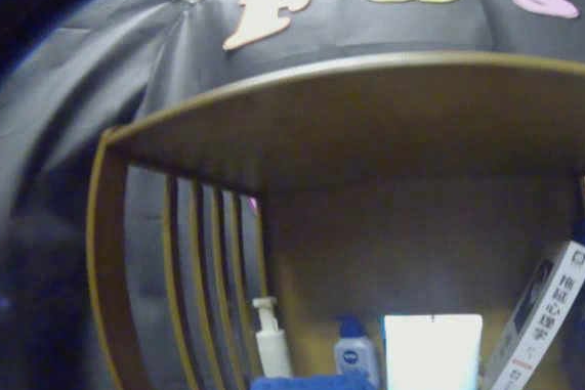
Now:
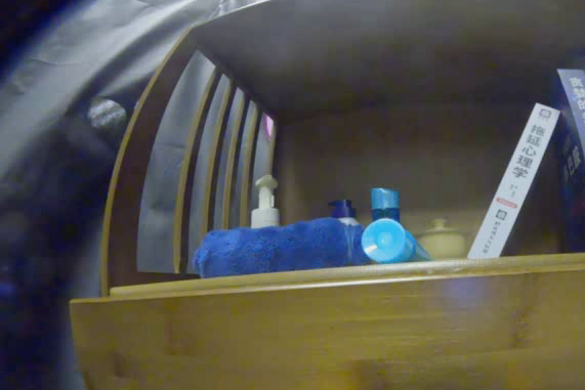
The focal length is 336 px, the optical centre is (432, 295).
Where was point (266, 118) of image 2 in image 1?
[246, 202]
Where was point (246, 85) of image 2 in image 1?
[216, 181]
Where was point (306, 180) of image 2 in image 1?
[302, 273]
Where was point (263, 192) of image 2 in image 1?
[264, 314]
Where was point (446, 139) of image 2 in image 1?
[456, 230]
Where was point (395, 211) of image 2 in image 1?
hidden
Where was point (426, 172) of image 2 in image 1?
[434, 272]
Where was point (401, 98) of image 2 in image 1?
[404, 175]
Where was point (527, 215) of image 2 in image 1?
hidden
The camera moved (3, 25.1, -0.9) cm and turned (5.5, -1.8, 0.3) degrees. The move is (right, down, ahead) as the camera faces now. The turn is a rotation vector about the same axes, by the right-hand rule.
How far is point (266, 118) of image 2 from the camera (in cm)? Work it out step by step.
Match in image 1: (246, 202)
Lens distortion: too large to triangulate
Depth by eye ≈ 48.4 cm
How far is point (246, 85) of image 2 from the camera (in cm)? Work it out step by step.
Match in image 1: (216, 181)
Lens distortion: too large to triangulate
Depth by eye ≈ 37.5 cm
